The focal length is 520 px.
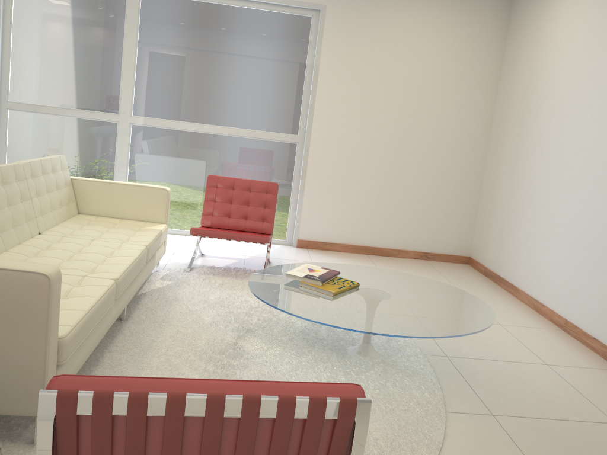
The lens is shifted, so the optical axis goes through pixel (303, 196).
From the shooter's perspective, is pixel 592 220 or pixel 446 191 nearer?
pixel 592 220

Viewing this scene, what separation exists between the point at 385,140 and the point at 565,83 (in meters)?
1.94

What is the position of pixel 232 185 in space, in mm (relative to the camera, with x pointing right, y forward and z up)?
(-683, 5062, 104)

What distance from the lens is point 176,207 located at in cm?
593

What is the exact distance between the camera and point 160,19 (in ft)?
18.5

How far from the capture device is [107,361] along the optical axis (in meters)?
2.84

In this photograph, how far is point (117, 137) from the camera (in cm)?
577

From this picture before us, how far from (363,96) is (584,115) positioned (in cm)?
230

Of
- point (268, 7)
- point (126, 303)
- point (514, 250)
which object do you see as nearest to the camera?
point (126, 303)

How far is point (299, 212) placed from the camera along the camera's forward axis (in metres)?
5.98

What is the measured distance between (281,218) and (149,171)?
1.57m

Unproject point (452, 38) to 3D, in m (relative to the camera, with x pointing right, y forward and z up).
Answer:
(1.66, 5.84, 1.76)

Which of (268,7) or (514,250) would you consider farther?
(268,7)

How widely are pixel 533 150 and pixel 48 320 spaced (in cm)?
450

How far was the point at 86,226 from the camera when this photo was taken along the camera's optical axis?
3.97 meters

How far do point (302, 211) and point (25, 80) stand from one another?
10.8 ft

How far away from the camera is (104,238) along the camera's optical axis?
147 inches

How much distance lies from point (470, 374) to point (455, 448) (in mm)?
873

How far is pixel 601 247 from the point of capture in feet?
12.9

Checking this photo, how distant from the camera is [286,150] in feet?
19.5

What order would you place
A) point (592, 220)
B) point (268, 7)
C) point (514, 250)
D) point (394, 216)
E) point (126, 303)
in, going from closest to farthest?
1. point (126, 303)
2. point (592, 220)
3. point (514, 250)
4. point (268, 7)
5. point (394, 216)

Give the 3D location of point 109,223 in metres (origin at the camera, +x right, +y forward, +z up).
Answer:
(-1.54, 4.18, -0.21)

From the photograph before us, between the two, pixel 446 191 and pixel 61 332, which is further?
pixel 446 191
